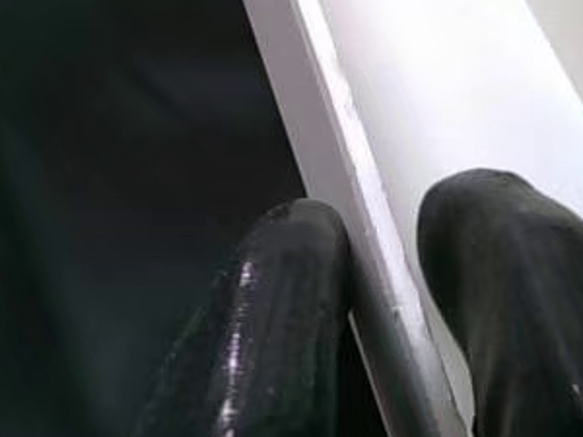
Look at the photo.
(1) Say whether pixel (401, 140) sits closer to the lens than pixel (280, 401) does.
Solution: no
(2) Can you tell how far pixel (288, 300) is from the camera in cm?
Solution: 7.2 cm
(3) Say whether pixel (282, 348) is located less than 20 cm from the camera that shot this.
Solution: yes
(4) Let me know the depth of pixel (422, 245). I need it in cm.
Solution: 9.1 cm
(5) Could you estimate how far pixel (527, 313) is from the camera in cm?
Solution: 6.7 cm
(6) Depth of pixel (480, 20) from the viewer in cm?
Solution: 17.5 cm
